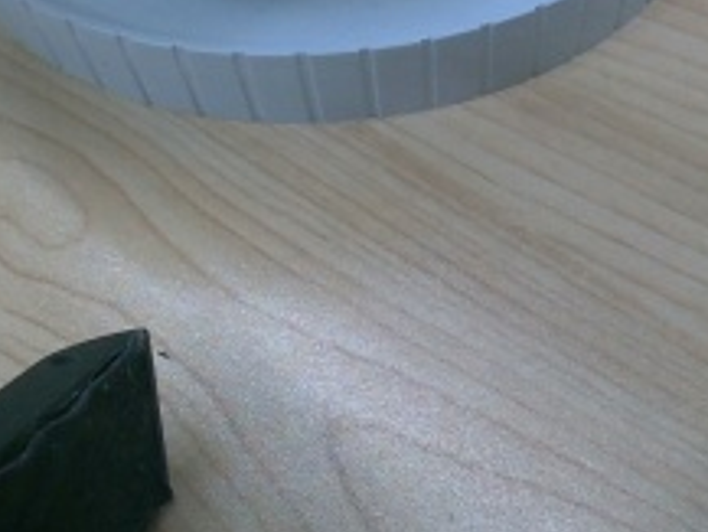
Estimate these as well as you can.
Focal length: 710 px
(1) Report the depth value at point (112, 288). Measure in mm. Roughly is fine. Tell me briefly.
Solution: It's 115 millimetres away.
(2) How far away does point (171, 383) sit from the point where this was shot (mm)? Roughly is fine. Tell me briefly.
Solution: Estimated at 106 millimetres.
(3) Guess how far point (699, 386) is from the lens. Measure in mm. Roughly is fine. Tell me briefly.
Solution: It's about 95 millimetres away.
(4) Tell me the distance between the camera and point (243, 344). Measure in mm. Roughly is fine. Tell me briefly.
Solution: 107 millimetres, roughly.
(5) Looking at this photo, would you say point (177, 252) is nearer to the camera than point (194, 527)? Return a boolean.
Solution: False
(6) Can you tell how far point (464, 412) is from the camera (mm)? Roughly is fine. Tell me briefly.
Solution: It's 98 millimetres away.
(7) how far point (112, 288) from point (171, 383)
Measure in mm. Roughly is fine. Tell me briefly.
Solution: Best guess: 20 millimetres.
